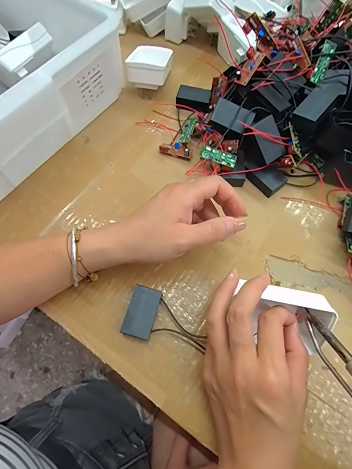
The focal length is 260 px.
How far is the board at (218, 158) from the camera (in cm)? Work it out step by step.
Opposite edges: (200, 150), (236, 162)
True size ~ 4.5 cm
Size in pixels = sqrt((236 - 200)**2 + (162 - 150)**2) = 38 px
Distance from the camera = focal length * true size / size in pixels = 260 * 4.5 / 38 = 30.8 cm
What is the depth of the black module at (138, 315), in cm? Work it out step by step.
Opposite edges: (149, 287), (133, 337)
True size ~ 5.2 cm
Size in pixels = sqrt((149 - 133)**2 + (337 - 287)**2) = 52 px
Distance from the camera = focal length * true size / size in pixels = 260 * 5.2 / 52 = 26.0 cm
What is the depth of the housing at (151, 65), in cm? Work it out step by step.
Opposite edges: (124, 63), (171, 63)
True size ~ 6.8 cm
Size in pixels = 171 - 124 = 47 px
Distance from the camera = focal length * true size / size in pixels = 260 * 6.8 / 47 = 37.6 cm
